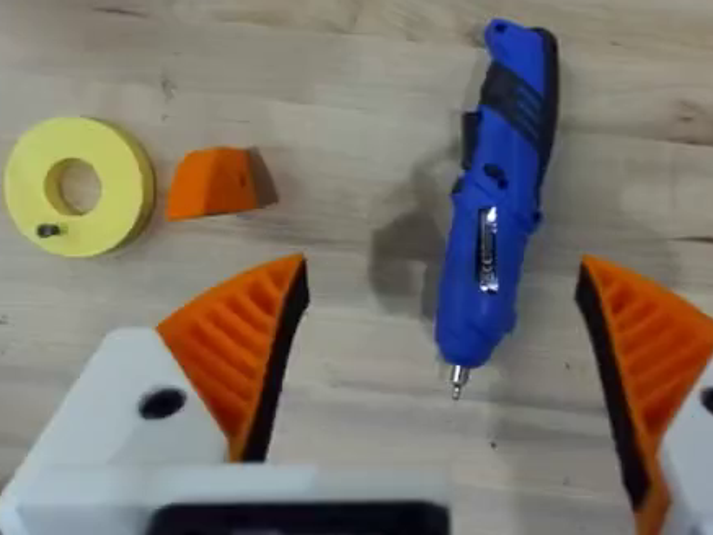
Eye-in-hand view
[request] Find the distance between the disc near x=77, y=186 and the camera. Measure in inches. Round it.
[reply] approximately 15in
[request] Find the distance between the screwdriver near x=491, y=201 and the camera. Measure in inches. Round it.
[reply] approximately 14in
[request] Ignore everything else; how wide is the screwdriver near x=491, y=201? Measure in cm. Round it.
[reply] approximately 5cm
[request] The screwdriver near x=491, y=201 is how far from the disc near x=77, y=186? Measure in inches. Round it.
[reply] approximately 11in
